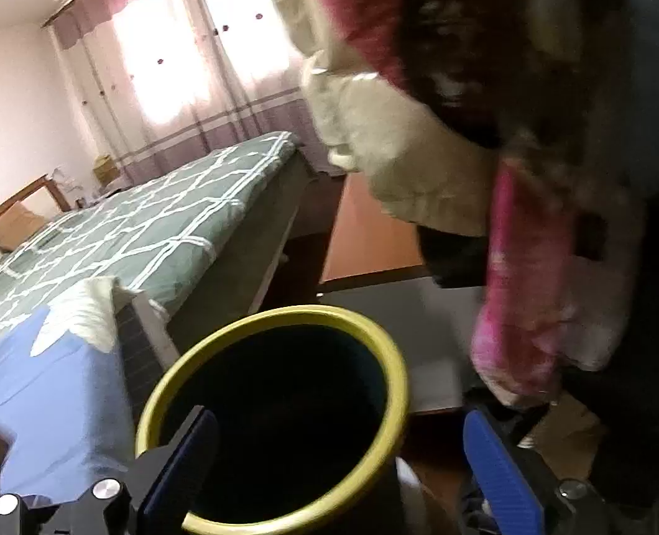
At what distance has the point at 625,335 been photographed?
147mm

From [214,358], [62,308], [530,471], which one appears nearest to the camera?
[530,471]

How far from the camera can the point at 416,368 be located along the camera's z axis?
2.324 feet

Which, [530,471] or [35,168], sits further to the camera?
[35,168]

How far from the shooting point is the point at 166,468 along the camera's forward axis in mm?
75

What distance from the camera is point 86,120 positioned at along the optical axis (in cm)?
294.0

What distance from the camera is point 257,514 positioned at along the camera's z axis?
1.230 feet

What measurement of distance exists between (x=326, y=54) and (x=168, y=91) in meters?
3.18

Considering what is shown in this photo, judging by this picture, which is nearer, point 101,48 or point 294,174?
point 294,174

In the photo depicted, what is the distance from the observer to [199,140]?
9.794ft

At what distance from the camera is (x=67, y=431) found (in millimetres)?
240

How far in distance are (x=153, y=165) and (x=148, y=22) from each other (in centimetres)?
132.6

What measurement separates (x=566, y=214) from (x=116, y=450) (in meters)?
0.34

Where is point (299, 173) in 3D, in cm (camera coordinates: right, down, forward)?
(-16.4, -52.6, 209.1)

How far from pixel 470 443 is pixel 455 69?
163 millimetres

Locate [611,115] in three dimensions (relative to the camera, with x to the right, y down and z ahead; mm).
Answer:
(108, -64, 111)

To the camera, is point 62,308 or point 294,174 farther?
point 294,174

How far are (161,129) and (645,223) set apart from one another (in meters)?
3.46

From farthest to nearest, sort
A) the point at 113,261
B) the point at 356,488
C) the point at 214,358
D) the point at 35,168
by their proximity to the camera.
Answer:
1. the point at 35,168
2. the point at 113,261
3. the point at 214,358
4. the point at 356,488

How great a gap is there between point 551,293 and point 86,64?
155.08 inches

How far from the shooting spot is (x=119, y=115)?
2.90 m

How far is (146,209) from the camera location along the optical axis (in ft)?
5.42

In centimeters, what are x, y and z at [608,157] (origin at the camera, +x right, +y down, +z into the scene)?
(11.4, -5.0, 12.3)
